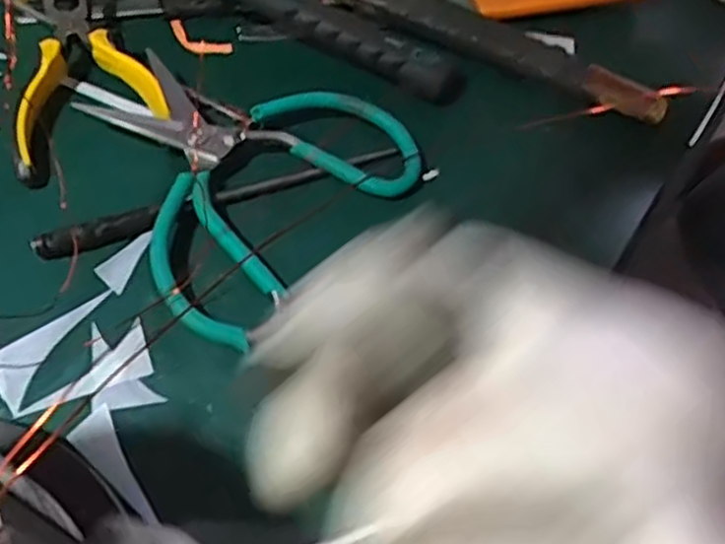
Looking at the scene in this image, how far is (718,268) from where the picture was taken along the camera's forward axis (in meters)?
1.08

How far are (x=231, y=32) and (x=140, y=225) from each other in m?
0.16

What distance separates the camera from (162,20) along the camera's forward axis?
1.573ft

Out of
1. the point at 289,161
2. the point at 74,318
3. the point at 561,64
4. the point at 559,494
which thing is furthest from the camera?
the point at 561,64

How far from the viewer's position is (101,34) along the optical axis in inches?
17.02

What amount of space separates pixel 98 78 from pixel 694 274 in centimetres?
95.5

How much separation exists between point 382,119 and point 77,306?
0.19 metres

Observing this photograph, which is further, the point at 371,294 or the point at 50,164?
the point at 50,164

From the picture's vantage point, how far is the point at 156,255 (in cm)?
36.9

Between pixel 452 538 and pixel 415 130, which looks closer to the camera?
pixel 452 538

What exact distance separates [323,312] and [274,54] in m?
0.36

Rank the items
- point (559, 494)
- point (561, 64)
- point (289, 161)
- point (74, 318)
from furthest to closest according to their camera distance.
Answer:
point (561, 64), point (289, 161), point (74, 318), point (559, 494)

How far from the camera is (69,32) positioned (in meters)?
0.44

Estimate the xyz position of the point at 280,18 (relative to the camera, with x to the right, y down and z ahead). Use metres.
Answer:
(-0.049, -0.151, 0.447)

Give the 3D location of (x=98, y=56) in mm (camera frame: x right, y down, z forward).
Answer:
(-152, -124, 434)

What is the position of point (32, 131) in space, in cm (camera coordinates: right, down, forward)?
(-18.4, -7.8, 41.8)

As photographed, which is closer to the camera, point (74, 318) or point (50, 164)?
point (74, 318)

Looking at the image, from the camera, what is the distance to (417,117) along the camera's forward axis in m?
0.44

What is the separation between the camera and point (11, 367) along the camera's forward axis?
1.164 feet

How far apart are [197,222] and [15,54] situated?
0.591 ft

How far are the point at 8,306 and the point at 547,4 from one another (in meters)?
0.39

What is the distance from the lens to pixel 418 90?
0.44 m

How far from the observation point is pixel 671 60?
51.9 cm
